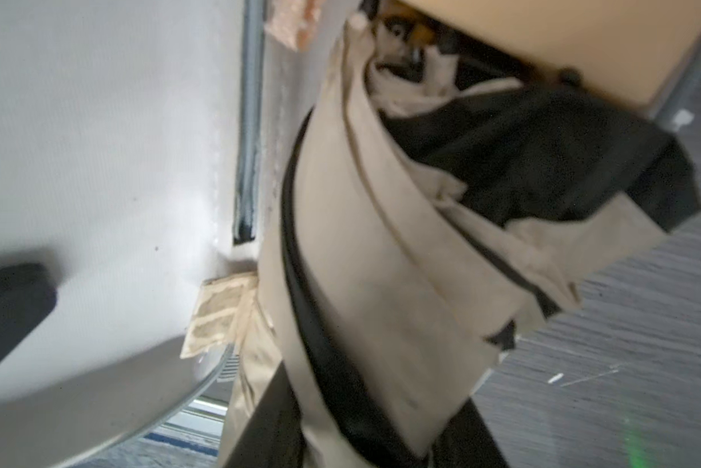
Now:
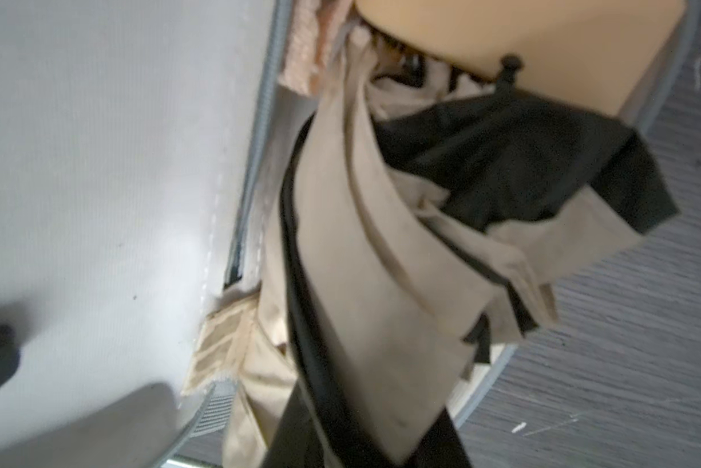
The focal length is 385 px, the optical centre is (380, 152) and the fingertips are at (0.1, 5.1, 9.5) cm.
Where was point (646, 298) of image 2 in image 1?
[695, 244]
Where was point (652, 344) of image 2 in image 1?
out of view
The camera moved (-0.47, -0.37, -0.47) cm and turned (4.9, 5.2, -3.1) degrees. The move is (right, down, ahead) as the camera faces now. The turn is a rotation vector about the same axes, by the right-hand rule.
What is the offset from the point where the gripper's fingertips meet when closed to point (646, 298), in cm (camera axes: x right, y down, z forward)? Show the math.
Same point in image 1: (695, 244)
Lens distortion: small, but non-square pixels can throw off triangulation
Depth by eye ≈ 11.0 cm
Right of the camera ≈ 7.6 cm
Down from the camera ≈ 3.9 cm
Offset = (right, down, depth) - fingertips = (7.6, 3.9, 11.0) - (0.1, 5.1, 9.5) = (7.5, -1.2, 1.5) cm
Would the fingertips close on that exact spot? no
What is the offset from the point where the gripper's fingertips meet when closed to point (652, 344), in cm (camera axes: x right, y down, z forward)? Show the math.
Same point in image 1: out of view, so can't triangulate
Depth by eye ≈ 11.9 cm
Right of the camera ≈ 8.4 cm
Down from the camera ≈ 5.5 cm
Offset = (right, down, depth) - fingertips = (8.4, 5.5, 11.9) - (0.1, 5.1, 9.5) = (8.3, 0.4, 2.4) cm
Would the fingertips close on that exact spot? no
